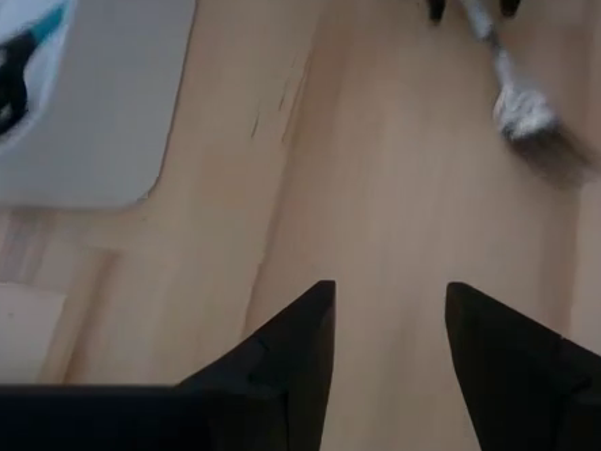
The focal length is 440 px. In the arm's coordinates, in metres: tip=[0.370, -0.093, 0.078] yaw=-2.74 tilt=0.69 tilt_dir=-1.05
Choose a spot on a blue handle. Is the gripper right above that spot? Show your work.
Blue handle: at (45, 27)
Where the gripper would land: (400, 338)
Offset right in the image: about -0.174 m
Offset up in the image: about 0.152 m
Image right, in the arm's axes = (cos(yaw), sin(yaw)) = (cos(-2.74), sin(-2.74)) = (-0.920, -0.391)
Image up, in the arm's axes = (-sin(yaw), cos(yaw)) = (0.391, -0.920)
Move = offset right * image right + offset up * image up = -0.174 * (-0.920, -0.391) + 0.152 * (0.391, -0.920) = (0.220, -0.072) m
Goal = tip + move = (0.370, -0.093) + (0.220, -0.072) = (0.590, -0.165) m
Length of the move = sqrt(0.220^2 + (-0.072)^2) = 0.231 m
Lined up (within 0.02 m)? 0.231 >= 0.02, so no
